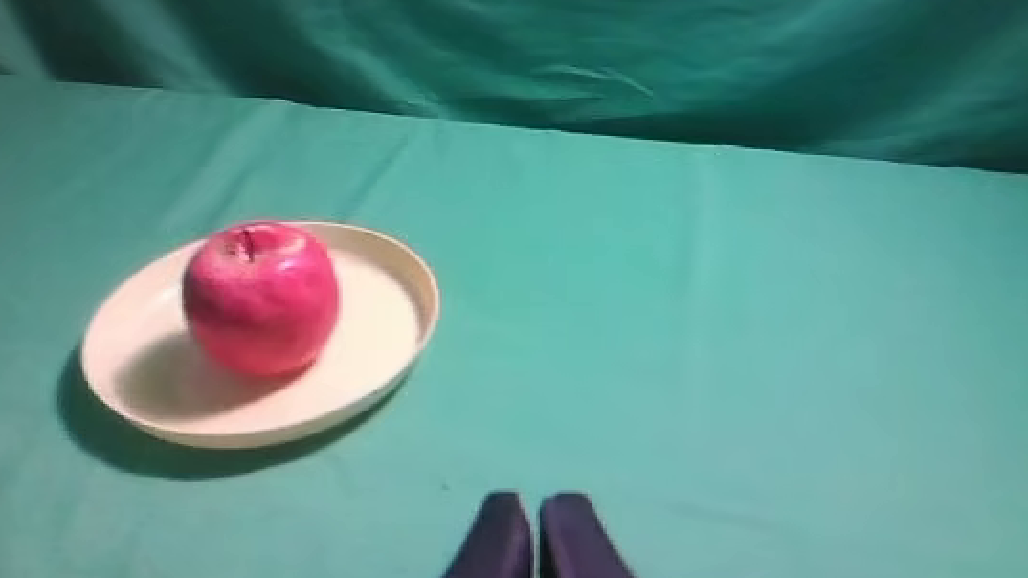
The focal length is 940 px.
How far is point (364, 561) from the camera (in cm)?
40.6
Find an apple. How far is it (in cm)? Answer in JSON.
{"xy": [261, 297], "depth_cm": 45.8}
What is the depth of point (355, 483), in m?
0.441
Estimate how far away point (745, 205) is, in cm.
66.1
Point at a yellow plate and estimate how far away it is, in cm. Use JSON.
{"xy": [378, 339], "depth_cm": 52.3}
